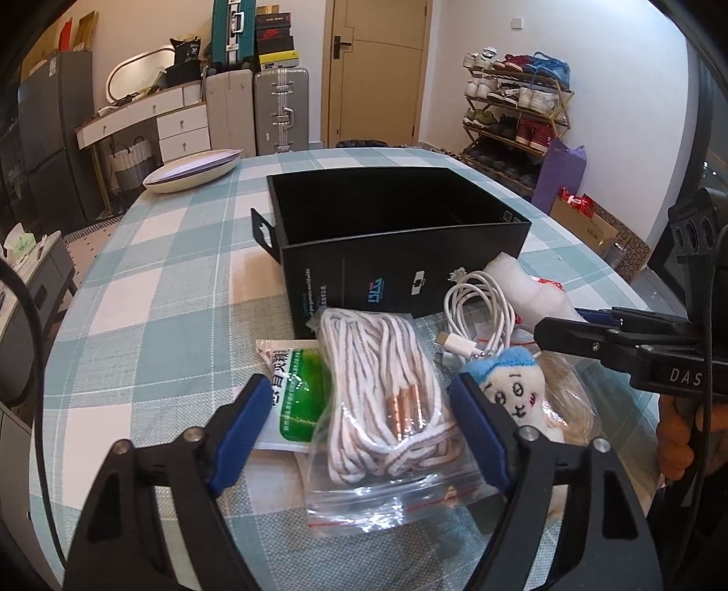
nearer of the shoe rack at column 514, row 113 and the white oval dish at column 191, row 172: white oval dish
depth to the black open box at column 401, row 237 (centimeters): 14.4
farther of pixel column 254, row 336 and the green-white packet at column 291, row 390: pixel column 254, row 336
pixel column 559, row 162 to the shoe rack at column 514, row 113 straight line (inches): 21.5
